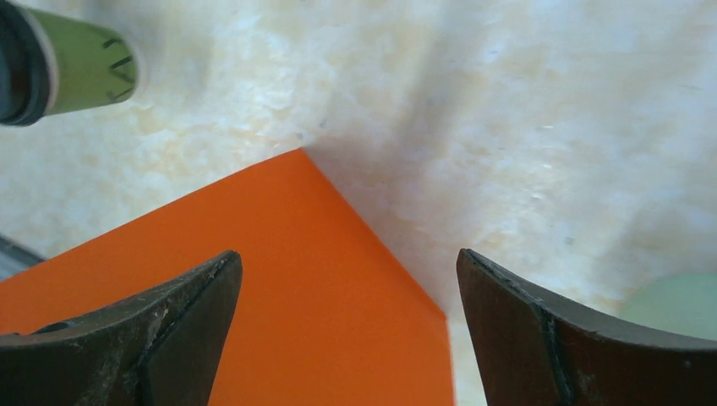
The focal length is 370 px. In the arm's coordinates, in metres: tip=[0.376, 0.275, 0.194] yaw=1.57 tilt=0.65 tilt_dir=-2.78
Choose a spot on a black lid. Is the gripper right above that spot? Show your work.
Black lid: pixel (23, 65)
Going straight down, the gripper lands at: (405, 177)
Gap right in the image: about -0.239 m
Gap up in the image: about 0.084 m
Image right, in the arm's axes = (cos(yaw), sin(yaw)) = (cos(1.57), sin(1.57)) = (0.001, 1.000)
Image up, in the arm's axes = (-sin(yaw), cos(yaw)) = (-1.000, 0.001)
Move = gap right * image right + gap up * image up = -0.239 * (0.001, 1.000) + 0.084 * (-1.000, 0.001) = (-0.084, -0.239) m
Target = tip + move = (0.376, 0.275) + (-0.084, -0.239) = (0.292, 0.036) m
Distance to move = sqrt((-0.084)^2 + (-0.239)^2) = 0.253 m
Lined up (within 0.02 m)? 0.253 >= 0.02, so no
